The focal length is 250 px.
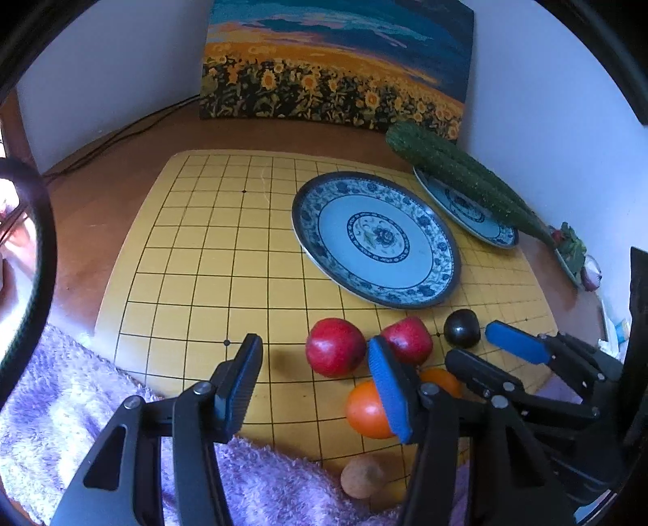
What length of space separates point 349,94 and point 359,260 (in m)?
0.318

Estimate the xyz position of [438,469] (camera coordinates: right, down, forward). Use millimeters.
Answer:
(30, 46, 40)

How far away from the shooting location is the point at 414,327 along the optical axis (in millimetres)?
125

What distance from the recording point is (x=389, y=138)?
0.244m

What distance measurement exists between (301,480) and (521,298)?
277 millimetres

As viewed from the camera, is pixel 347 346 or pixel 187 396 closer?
pixel 187 396

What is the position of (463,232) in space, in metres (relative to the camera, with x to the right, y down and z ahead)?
(0.173, -0.050, 0.243)

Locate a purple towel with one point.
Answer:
(81,405)

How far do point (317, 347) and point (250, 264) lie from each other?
0.076 m

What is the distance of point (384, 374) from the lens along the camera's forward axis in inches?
3.48

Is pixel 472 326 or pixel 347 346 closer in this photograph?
pixel 347 346

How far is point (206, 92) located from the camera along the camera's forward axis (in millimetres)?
268

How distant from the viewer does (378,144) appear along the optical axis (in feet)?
1.099

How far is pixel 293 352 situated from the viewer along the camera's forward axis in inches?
5.28

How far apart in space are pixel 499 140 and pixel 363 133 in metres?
0.352

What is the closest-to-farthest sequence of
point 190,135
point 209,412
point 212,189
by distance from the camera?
point 209,412
point 212,189
point 190,135

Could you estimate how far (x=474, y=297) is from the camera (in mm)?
188

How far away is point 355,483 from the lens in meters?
0.083

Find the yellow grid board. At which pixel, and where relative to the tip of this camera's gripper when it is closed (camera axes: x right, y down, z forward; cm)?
(195,283), offset (-7.5, -3.0, 1.4)
